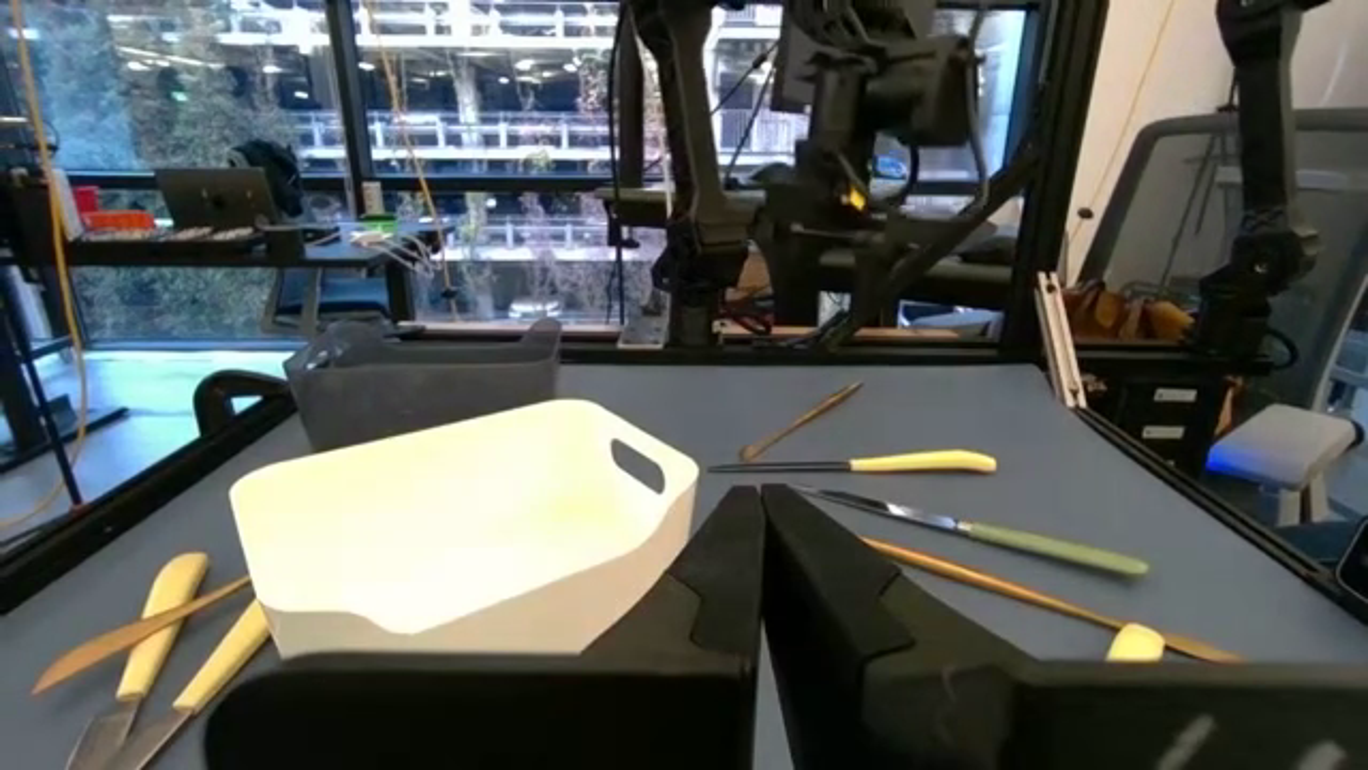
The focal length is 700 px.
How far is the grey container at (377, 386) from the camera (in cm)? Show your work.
Real span ≈ 21.0 cm
Opposite edges: (294, 395), (558, 339)
Span in pixels = √((558 − 294)² + (395 − 339)²) = 270 px
Distance = focal length × real span ÷ span in pixels = 700 × 21.0 ÷ 270 = 54.4 cm
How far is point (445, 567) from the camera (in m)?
0.40
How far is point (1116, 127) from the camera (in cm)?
268.3
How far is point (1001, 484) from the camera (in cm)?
51.7
